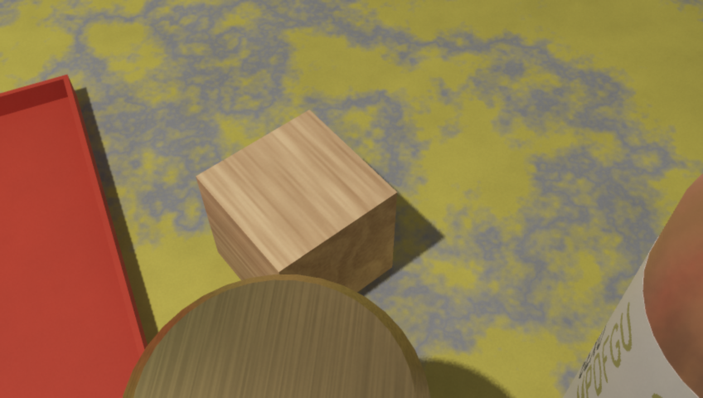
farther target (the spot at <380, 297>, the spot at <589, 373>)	the spot at <380, 297>
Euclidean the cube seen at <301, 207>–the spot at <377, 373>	4.2 inches
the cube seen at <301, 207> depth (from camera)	10.7 inches
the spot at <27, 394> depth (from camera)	11.2 inches
